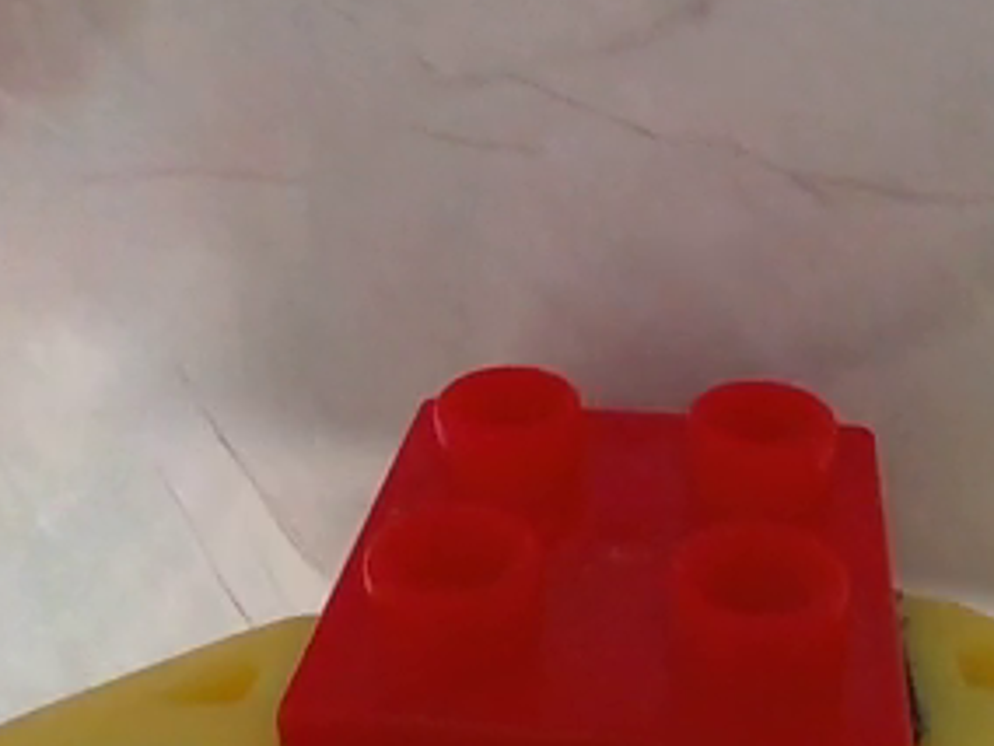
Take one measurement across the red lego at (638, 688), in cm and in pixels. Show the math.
Actual span: about 3.1 cm
Opposite edges: (288, 688), (904, 688)
Span in the image = 904 - 288 = 616 px
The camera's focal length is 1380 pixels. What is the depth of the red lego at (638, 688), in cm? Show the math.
Distance from the camera = focal length * actual span / span in the image = 1380 * 3.1 / 616 = 6.9 cm
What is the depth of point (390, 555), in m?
0.073
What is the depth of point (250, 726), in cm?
7.4
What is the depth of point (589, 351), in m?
0.105
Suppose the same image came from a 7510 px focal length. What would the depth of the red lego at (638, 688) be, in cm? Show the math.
Distance from the camera = focal length * actual span / span in the image = 7510 * 3.1 / 616 = 37.8 cm
